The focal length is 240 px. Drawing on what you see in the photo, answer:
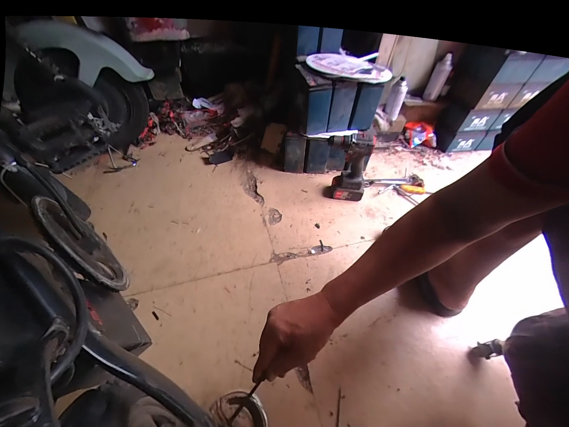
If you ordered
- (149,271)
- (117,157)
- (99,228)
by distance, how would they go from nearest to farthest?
(149,271) < (99,228) < (117,157)

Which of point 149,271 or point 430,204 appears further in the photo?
point 149,271

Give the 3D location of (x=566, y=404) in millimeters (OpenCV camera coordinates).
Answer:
(418, 283, 360)

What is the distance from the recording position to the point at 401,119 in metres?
1.104

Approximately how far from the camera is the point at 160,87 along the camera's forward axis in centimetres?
112.0

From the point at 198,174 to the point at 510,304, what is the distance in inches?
41.92

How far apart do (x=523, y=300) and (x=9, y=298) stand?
94.2 cm

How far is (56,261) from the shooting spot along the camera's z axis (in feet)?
0.802

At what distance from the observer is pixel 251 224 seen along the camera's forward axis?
798 mm

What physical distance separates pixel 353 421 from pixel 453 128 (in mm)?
1189

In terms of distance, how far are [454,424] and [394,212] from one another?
58.7 cm

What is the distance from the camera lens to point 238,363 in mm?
560

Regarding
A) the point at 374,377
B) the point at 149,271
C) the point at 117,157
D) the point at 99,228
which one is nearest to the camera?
the point at 374,377

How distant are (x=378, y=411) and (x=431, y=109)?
120.8cm

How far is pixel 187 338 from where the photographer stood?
1.945ft

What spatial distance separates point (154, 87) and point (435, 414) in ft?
4.879

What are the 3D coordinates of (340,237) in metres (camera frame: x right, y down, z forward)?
(0.185, 0.080, 0.792)

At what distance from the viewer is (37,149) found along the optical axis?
1.205ft

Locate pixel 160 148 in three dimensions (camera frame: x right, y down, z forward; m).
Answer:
(-0.539, -0.283, 1.055)

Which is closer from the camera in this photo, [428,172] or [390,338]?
[390,338]

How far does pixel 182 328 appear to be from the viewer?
0.604 meters

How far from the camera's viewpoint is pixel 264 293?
2.194ft

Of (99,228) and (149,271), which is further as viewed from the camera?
(99,228)
